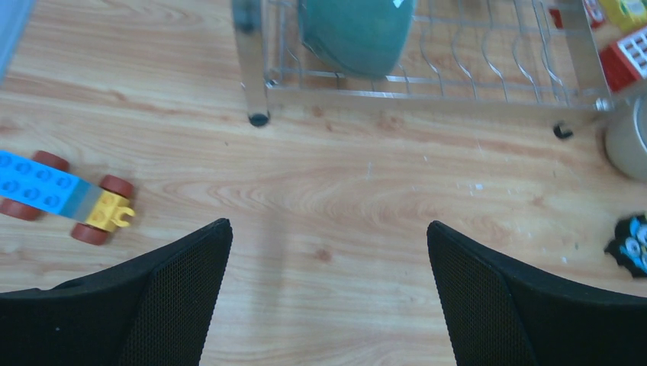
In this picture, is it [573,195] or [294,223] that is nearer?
[294,223]

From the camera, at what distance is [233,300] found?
1.015 ft

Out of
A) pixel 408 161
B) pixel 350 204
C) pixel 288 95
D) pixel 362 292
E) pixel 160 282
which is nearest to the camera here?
pixel 160 282

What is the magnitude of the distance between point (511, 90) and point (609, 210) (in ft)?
0.62

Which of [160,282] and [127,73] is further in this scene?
[127,73]

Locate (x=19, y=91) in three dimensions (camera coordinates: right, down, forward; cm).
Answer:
(-31.5, -9.6, 33.2)

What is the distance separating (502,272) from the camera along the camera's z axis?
0.09m

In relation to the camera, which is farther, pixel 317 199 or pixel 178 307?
pixel 317 199

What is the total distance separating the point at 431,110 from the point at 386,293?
0.21 m

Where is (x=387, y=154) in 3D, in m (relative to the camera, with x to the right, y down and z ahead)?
(0.066, -0.036, 0.373)

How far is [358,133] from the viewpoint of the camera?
375 millimetres

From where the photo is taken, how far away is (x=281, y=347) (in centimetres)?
30.4

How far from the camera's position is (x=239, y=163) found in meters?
0.35

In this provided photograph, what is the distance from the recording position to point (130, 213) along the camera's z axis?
29.6 cm

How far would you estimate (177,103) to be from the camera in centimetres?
35.4

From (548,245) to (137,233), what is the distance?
43.7cm

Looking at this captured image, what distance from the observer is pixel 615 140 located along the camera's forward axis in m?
0.39

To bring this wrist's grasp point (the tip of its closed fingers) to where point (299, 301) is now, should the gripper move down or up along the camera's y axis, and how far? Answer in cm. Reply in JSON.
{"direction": "down", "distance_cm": 9.3}

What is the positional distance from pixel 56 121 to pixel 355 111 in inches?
12.28

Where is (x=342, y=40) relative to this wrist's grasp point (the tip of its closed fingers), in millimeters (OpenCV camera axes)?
(11, -133, 108)

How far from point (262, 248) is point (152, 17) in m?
0.30

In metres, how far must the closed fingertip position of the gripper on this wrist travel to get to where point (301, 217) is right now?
0.19

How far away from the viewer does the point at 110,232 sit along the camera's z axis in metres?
0.31

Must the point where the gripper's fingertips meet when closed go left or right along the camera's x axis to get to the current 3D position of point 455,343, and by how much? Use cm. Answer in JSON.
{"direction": "right", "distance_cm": 4.6}

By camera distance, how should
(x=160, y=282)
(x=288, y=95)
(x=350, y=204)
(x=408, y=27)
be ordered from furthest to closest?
1. (x=350, y=204)
2. (x=288, y=95)
3. (x=408, y=27)
4. (x=160, y=282)

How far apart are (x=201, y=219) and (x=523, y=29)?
1.598 ft

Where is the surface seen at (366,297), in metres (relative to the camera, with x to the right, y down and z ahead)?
(0.037, 0.111, 0.328)
